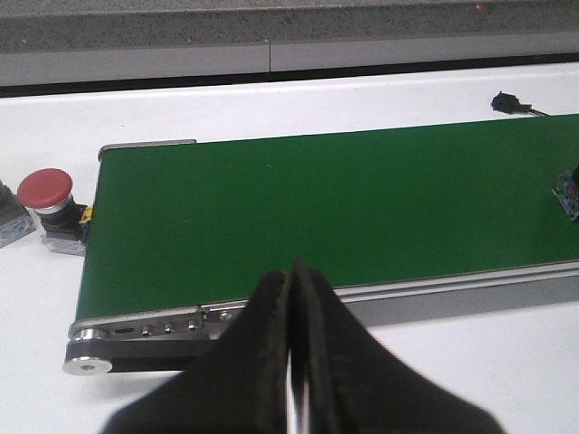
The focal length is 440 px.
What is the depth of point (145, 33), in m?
0.472
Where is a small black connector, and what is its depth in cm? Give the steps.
Location: (507, 103)
Opposite edges: (492, 99), (546, 113)
Apparent span = sqrt((546 - 492)**2 + (113 - 99)**2) = 56 px
Physical span ~ 6.5 cm
Distance = focal length * physical span / apparent span = 440 * 6.5 / 56 = 51.1 cm
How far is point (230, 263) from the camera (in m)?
0.307
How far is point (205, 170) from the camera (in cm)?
36.0
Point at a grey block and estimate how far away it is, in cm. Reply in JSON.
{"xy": [10, 212], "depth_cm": 36.8}
